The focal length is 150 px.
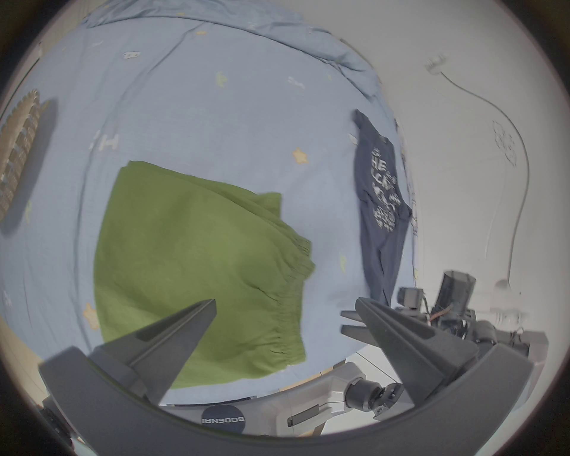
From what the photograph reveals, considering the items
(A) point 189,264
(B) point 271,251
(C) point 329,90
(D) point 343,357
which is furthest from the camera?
(C) point 329,90

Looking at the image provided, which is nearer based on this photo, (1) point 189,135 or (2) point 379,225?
(1) point 189,135

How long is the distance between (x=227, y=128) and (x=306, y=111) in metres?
0.21

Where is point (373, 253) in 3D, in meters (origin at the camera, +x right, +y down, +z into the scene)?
(0.218, 0.061, 0.344)

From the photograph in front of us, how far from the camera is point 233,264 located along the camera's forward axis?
0.19 meters

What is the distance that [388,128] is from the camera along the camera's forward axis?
1.948ft

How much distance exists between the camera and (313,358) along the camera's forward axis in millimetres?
255

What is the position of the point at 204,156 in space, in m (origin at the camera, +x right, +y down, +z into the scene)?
(-0.118, -0.105, 0.197)

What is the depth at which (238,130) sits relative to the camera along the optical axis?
226 millimetres

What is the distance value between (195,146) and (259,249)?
0.18 metres

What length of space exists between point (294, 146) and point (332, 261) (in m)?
0.24

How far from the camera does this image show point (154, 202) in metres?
0.15

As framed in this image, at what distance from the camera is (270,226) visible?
0.682 ft

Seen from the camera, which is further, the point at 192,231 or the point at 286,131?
the point at 286,131

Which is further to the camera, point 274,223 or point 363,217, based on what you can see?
point 363,217

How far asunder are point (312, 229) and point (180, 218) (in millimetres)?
215

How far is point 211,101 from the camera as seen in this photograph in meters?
0.20

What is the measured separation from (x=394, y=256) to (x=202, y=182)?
0.54 m

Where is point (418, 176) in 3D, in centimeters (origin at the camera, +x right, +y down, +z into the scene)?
(67.2, -25.9, 59.3)

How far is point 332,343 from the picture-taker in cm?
28.2

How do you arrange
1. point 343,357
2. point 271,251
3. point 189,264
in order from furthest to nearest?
1. point 343,357
2. point 271,251
3. point 189,264

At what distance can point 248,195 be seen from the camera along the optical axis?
21.4 cm

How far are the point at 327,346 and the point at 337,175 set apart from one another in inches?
15.21
